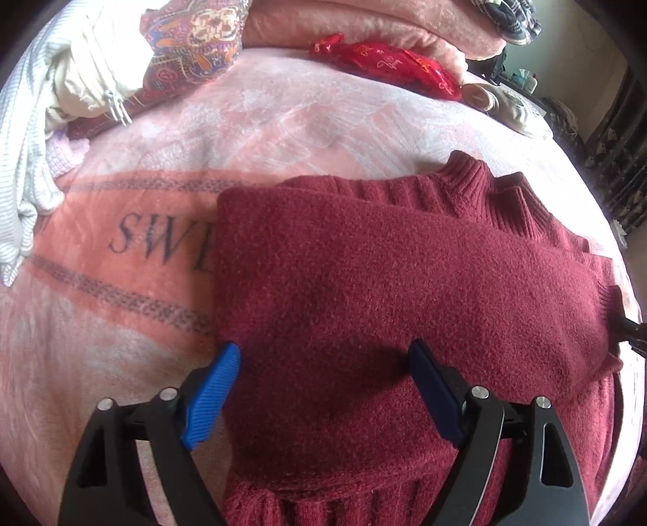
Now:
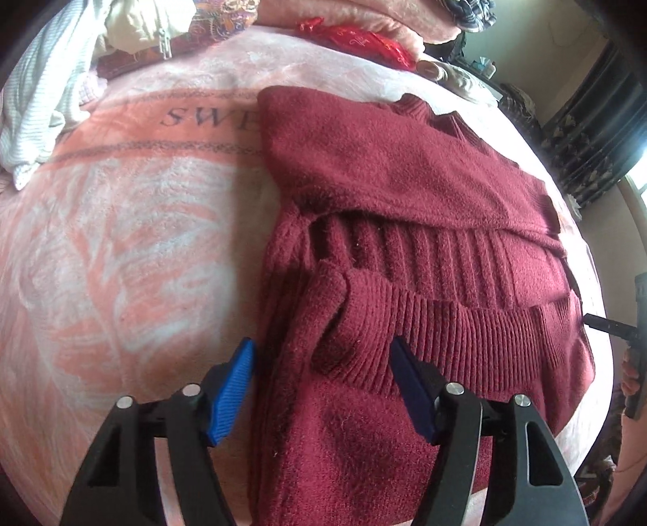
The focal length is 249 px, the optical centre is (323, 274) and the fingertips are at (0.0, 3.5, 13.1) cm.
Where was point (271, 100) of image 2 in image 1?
[226, 228]
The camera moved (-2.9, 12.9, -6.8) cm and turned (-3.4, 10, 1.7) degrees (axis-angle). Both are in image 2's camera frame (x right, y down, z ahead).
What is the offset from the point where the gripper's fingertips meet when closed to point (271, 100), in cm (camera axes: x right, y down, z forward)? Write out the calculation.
Same point in image 1: (226, 228)
Lens distortion: too large to triangulate
Estimated depth ≈ 18.9 cm
Right of the camera ≈ -4.9 cm
Down from the camera ≈ -16.4 cm
From the fingertips = (right, down, depth) − fingertips = (-4.9, -16.4, 18.9) − (0.0, 3.5, 13.1) = (-4.9, -19.9, 5.8) cm
Would the fingertips close on that exact spot? no
